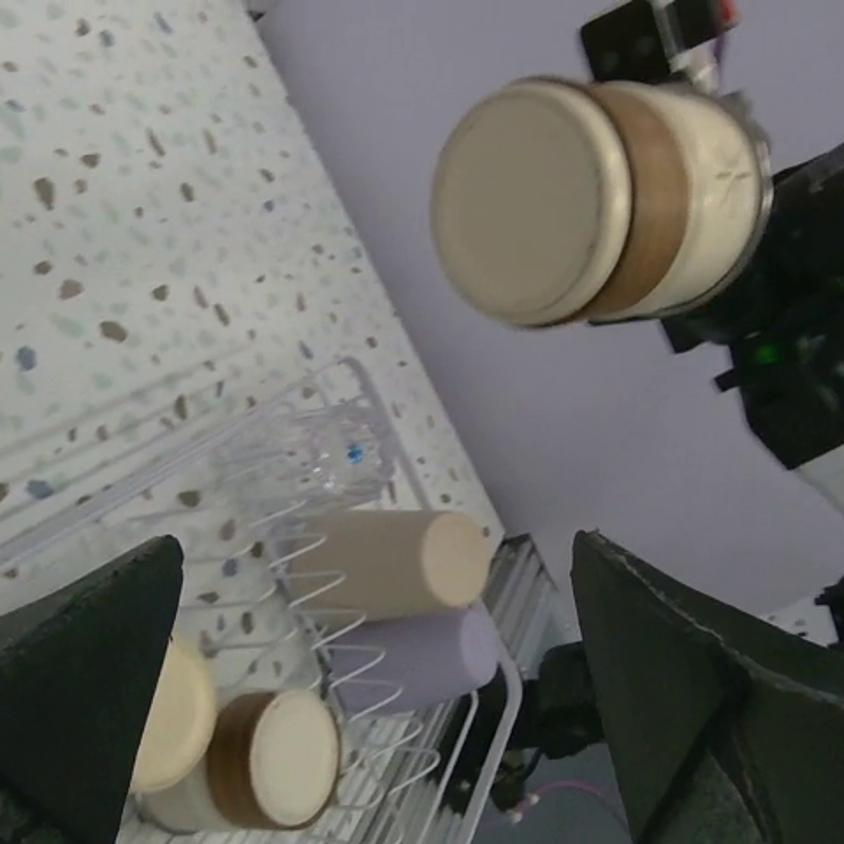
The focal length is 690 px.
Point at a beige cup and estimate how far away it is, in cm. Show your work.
Pixel: (407, 561)
Opposite edges: (390, 512), (390, 618)
Apparent size = 618 - 512 = 106 px
Real size ≈ 6.9 cm
Depth = focal length * real size / apparent size = 690 * 6.9 / 106 = 44.9 cm
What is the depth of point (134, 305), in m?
0.50
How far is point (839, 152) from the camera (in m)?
0.32
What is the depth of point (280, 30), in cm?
82.5
